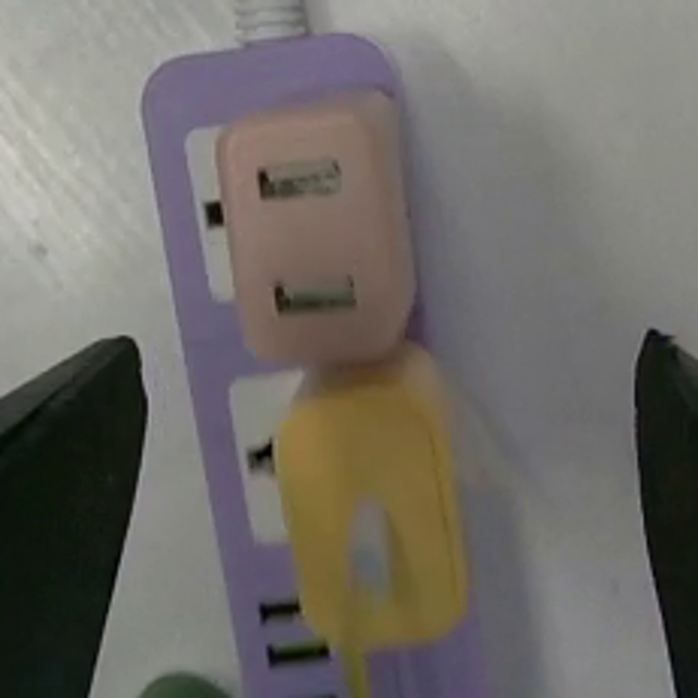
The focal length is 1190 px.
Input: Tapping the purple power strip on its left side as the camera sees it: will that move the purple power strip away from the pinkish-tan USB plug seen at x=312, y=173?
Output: yes
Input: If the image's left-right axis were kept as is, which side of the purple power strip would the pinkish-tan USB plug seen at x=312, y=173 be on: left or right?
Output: left
